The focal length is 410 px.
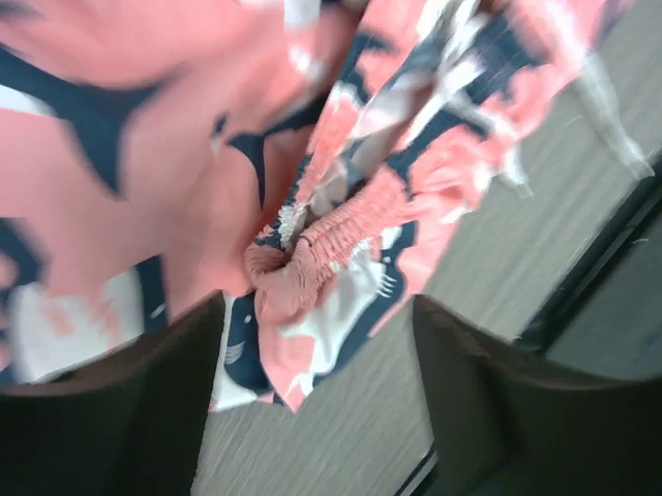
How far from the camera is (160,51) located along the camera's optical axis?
0.141 meters

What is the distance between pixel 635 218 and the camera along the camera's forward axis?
25.2cm

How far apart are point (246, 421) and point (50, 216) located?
20.0 cm

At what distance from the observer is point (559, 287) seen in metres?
0.261

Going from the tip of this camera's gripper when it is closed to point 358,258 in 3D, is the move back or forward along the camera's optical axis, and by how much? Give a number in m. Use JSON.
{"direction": "forward", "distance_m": 0.042}

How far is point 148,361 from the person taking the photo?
0.083 meters

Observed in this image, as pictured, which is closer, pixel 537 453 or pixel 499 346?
pixel 537 453

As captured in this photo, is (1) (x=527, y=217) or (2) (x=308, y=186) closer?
(2) (x=308, y=186)

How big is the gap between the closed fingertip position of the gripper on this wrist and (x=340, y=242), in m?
0.044

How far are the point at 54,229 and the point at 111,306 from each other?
31 millimetres

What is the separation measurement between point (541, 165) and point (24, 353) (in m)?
0.264

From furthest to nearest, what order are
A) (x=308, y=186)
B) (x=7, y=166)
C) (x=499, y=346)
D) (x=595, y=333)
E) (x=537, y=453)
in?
1. (x=595, y=333)
2. (x=308, y=186)
3. (x=7, y=166)
4. (x=499, y=346)
5. (x=537, y=453)

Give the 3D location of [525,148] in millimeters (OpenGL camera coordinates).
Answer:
(108, 57, -224)

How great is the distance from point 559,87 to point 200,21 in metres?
0.160

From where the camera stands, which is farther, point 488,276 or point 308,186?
point 488,276

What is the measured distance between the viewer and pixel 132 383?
0.071m

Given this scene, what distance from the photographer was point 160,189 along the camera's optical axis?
13.0 cm

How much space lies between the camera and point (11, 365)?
153mm

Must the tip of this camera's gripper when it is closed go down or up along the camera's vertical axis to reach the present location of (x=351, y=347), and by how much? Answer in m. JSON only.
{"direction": "down", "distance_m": 0.032}

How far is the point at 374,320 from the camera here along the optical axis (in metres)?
0.207

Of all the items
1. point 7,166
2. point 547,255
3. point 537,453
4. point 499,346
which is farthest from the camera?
point 547,255

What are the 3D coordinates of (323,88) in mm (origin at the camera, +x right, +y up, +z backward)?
(-4, 66, -165)

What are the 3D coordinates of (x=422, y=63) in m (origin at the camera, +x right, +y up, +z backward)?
(0.038, 0.078, -0.169)

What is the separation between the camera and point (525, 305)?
262mm

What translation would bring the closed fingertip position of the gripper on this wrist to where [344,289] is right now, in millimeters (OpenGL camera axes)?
(9, 0, -42)

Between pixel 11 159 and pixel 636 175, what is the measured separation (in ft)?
0.978

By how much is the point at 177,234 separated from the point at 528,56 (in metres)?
0.162
